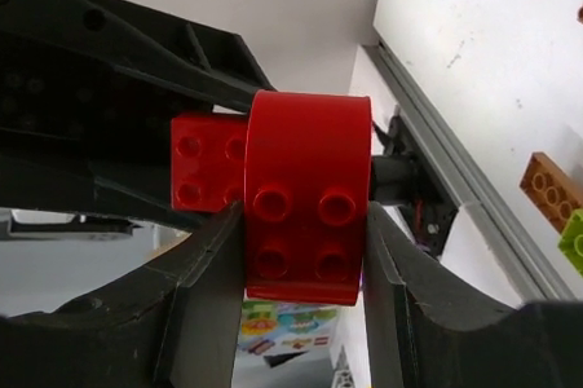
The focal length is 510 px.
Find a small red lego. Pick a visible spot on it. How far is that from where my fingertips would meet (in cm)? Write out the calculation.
Where the fingertips would meet: at (305, 210), depth ≈ 14.9 cm
Small red lego: at (206, 141), depth ≈ 15.8 cm
Ahead = object depth - fingertip depth = 15.8 - 14.9 = 0.9 cm
Right of the fingertips ≈ -3.1 cm
Down from the fingertips ≈ -2.0 cm
Distance = √(ahead² + right² + down²) = √(0.9² + (-3.1)² + (-2.0)²) = 3.8 cm
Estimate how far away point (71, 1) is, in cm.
17.8
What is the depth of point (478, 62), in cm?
49.5
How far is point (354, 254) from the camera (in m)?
0.13
